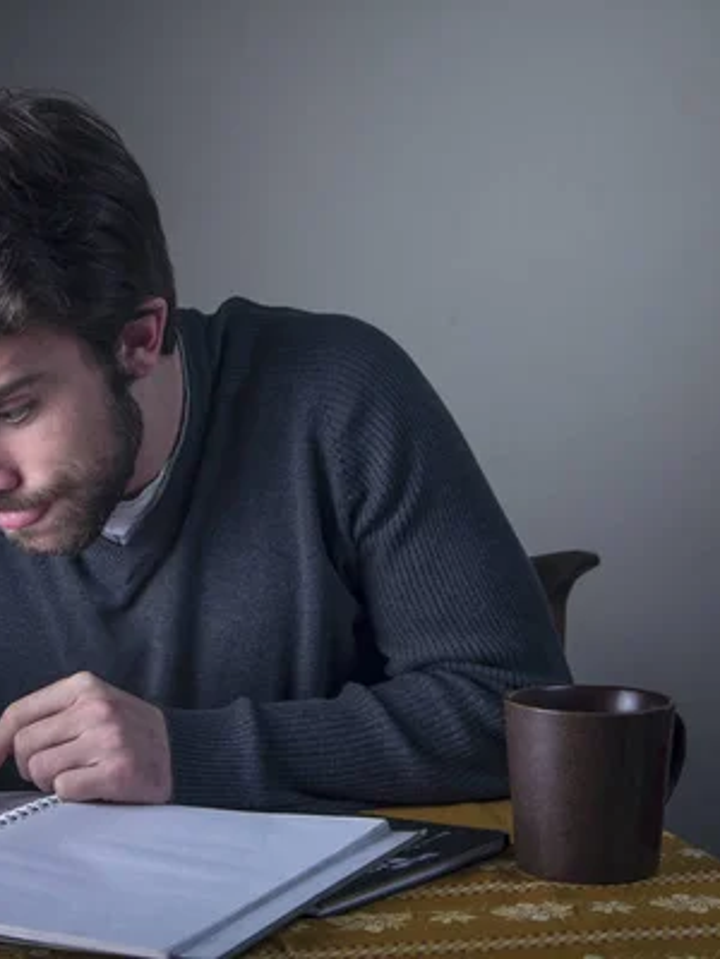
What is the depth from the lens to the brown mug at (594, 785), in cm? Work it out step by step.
Opposite edges: (594, 685), (594, 885)
Real span across the view ≈ 10.9 cm
Apparent span = 885 - 685 = 200 px
Focal length ≈ 1610 px
Distance from the camera = focal length · real span / apparent span = 1610 · 10.9 / 200 = 87.7 cm
